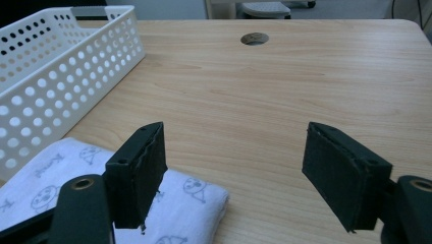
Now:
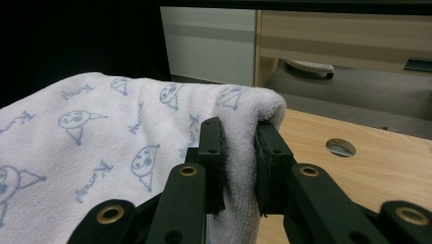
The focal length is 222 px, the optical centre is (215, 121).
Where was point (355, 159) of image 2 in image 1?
[266, 44]
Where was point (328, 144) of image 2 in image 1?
[243, 38]
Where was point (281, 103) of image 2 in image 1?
moved
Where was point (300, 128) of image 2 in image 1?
[218, 31]
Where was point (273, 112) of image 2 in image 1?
moved
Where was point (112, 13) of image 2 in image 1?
out of view
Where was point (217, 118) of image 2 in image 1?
moved
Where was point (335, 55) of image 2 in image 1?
out of view
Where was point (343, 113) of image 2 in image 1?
hidden
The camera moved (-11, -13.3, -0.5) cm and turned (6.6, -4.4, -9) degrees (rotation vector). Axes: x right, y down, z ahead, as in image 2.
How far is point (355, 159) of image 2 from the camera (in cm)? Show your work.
Same point in image 1: (266, 44)
Lens distortion: small
Without the rotation = (266, 44) rotated by (-6.6, 4.4, 9) degrees = (292, 80)
Shift in y = 80 − 159 = -79 px
Pixels from centre = 80 − 121 = -41 px
Depth = (focal length × move down − pixels from centre × move ahead) ÷ shift = (222 × (-13.3) − (-41) × (-0.5)) ÷ (-79) = (-2952.6 − 20.5) ÷ (-79) = -2973.1 ÷ (-79) = 37.6 cm
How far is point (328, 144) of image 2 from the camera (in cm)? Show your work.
Same point in image 1: (243, 38)
Lens distortion: small
Without the rotation = (243, 38) rotated by (-6.6, 4.4, 9) degrees = (270, 72)
Shift in y = 72 − 144 = -72 px
Pixels from centre = 72 − 121 = -49 px
Depth = (focal length × move down − pixels from centre × move ahead) ÷ shift = (222 × (-13.3) − (-49) × (-0.5)) ÷ (-72) = (-2952.6 − 24.5) ÷ (-72) = -2977.1 ÷ (-72) = 41.3 cm
